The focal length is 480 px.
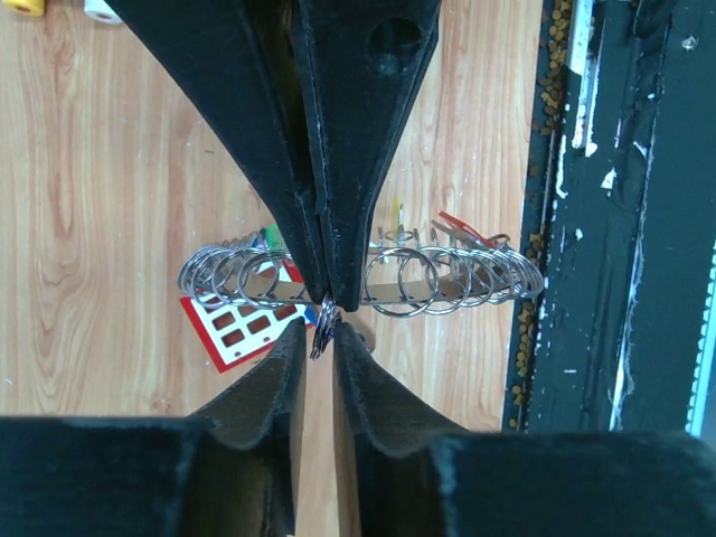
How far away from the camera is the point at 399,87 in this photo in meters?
0.078

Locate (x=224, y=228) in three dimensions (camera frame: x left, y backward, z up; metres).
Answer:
(0.105, -0.374, 0.031)

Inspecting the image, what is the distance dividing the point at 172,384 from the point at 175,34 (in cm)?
36.4

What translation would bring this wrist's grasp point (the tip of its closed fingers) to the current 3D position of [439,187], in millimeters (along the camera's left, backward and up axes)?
(-72, -222, 80)

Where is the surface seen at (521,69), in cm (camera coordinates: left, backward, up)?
(-11.9, -36.3, 14.6)

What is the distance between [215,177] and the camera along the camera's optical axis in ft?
1.214

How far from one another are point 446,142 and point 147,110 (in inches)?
9.13

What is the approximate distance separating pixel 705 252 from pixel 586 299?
89 millimetres

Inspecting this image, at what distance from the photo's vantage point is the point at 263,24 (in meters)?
0.071

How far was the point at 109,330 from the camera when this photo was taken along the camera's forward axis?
382 mm

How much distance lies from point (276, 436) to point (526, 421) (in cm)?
36.2

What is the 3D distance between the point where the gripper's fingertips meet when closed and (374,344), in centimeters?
23.8

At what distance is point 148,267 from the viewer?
0.377m

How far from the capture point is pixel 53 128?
36.7 centimetres

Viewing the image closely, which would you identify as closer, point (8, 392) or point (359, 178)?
point (359, 178)

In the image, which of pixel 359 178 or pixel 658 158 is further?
pixel 658 158

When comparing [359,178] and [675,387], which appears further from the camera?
[675,387]

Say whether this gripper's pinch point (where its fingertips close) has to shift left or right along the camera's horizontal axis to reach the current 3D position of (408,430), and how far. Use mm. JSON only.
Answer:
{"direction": "right", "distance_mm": 20}

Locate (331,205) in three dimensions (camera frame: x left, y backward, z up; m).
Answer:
(0.006, -0.100, 0.013)

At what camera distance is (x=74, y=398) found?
1.272 ft

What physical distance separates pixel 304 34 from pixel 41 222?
39.2cm

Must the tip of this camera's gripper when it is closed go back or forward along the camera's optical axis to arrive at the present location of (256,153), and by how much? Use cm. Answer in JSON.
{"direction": "back", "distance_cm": 6.0}

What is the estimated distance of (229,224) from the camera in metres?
0.373

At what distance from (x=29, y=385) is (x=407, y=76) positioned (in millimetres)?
441

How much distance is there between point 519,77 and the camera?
364mm
